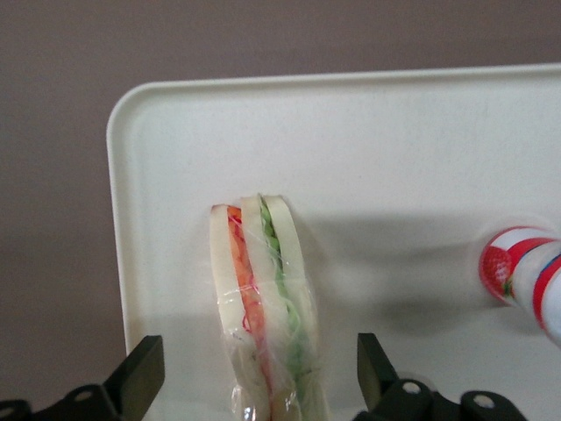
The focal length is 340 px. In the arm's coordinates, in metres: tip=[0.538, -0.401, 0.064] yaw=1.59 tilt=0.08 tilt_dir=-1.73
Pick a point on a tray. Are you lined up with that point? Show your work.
Tray: pixel (394, 158)
Where the gripper would land: (257, 324)
Error right in the image: about 0.078 m
Error up in the image: about 0.079 m
Image right, in the arm's axes = (cos(yaw), sin(yaw)) = (cos(1.59), sin(1.59)) = (-0.019, 1.000)
Image up, in the arm's axes = (-sin(yaw), cos(yaw)) = (-1.000, -0.019)
Move = error right * image right + error up * image up = 0.078 * (-0.019, 1.000) + 0.079 * (-1.000, -0.019) = (-0.080, 0.076) m
New position = tip + move = (0.538, -0.401) + (-0.080, 0.076) = (0.458, -0.325) m
Distance to move = sqrt((-0.080)^2 + 0.076^2) = 0.110 m
Lined up (within 0.02 m)? 0.110 >= 0.02, so no
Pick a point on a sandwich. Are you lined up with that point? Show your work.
Sandwich: pixel (262, 307)
Where the gripper would land: (257, 324)
Error right in the image: about 0.002 m
Error up in the image: about 0.007 m
Image right, in the arm's axes = (cos(yaw), sin(yaw)) = (cos(1.59), sin(1.59)) = (-0.019, 1.000)
Image up, in the arm's axes = (-sin(yaw), cos(yaw)) = (-1.000, -0.019)
Move = error right * image right + error up * image up = 0.002 * (-0.019, 1.000) + 0.007 * (-1.000, -0.019) = (-0.007, 0.002) m
New position = tip + move = (0.538, -0.401) + (-0.007, 0.002) = (0.531, -0.399) m
Distance to move = sqrt((-0.007)^2 + 0.002^2) = 0.007 m
Lined up (within 0.02 m)? 0.007 < 0.02, so yes
